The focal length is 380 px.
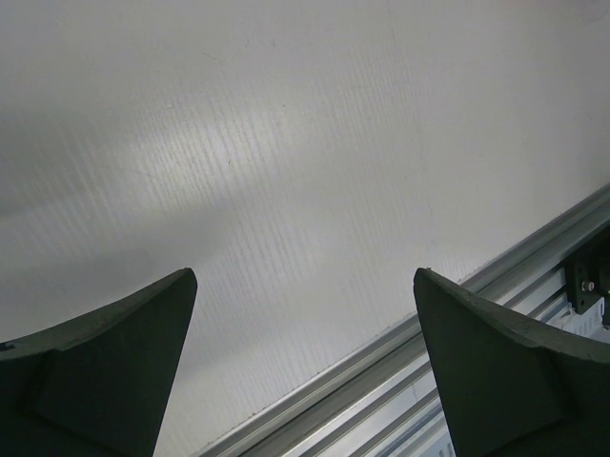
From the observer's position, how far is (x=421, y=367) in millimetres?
308

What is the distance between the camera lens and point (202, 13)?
0.191 metres

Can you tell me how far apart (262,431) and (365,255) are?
13.9 cm

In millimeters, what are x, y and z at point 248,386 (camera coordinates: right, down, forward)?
(-28, 93, 238)

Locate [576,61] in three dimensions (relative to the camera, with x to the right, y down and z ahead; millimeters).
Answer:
(269, -170, 336)

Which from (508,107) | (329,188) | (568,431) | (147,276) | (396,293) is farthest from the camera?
(508,107)

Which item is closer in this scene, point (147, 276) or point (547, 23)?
point (147, 276)

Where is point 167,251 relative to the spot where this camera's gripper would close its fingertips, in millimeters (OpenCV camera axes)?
(-66, -11, 53)

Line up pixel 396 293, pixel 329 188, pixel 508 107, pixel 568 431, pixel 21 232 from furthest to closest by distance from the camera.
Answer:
pixel 508 107
pixel 396 293
pixel 329 188
pixel 21 232
pixel 568 431

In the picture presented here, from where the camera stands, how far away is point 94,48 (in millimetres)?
173

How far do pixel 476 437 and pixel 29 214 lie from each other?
19.6cm

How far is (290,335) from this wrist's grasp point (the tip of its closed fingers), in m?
0.106

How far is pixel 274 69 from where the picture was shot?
0.213m

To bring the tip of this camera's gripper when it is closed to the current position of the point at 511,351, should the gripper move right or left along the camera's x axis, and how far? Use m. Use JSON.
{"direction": "right", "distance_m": 0.048}

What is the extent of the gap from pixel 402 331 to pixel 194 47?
0.796ft

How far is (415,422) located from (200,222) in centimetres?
25.1

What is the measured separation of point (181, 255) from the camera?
0.675 feet

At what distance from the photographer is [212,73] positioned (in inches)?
7.79

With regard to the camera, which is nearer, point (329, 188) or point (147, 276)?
point (147, 276)

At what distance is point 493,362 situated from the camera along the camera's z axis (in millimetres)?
85

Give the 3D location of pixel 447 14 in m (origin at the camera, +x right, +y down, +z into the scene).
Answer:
(0.113, -0.165, 0.262)

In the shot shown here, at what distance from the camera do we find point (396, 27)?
24.5 cm

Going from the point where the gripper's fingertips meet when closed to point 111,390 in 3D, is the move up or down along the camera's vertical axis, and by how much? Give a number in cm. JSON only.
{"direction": "down", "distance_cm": 1.8}

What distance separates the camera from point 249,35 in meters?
0.203

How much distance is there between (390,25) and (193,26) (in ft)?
0.433

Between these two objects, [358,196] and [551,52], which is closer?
[358,196]

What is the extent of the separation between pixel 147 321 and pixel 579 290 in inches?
17.61
